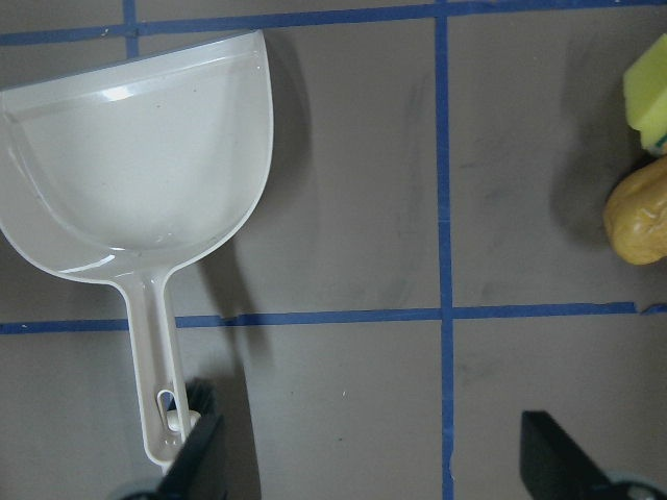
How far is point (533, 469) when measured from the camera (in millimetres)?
128

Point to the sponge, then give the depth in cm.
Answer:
[652, 99], 33.2 cm

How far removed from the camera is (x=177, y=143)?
39.1cm

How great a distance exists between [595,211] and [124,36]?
401 millimetres

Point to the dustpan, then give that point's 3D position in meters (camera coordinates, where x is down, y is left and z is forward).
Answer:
(134, 168), at (-0.068, 0.164, 0.396)

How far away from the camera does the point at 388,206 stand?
1.289ft

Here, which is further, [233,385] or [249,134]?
[233,385]

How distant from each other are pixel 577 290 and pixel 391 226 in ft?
0.530

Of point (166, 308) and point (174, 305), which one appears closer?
point (166, 308)

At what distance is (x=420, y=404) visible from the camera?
414 mm

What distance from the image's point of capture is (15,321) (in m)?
0.420

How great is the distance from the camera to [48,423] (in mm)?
431

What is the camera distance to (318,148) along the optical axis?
1.276 ft

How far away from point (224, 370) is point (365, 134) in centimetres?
23.1

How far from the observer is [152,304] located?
0.343 m

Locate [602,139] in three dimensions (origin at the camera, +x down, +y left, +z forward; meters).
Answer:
(-0.089, -0.210, 0.379)

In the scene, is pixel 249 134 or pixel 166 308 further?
pixel 249 134

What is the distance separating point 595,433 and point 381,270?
0.231m

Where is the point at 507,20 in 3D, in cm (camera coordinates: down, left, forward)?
(-17.8, -13.2, 37.0)

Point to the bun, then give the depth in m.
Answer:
[637, 214], 0.343 m
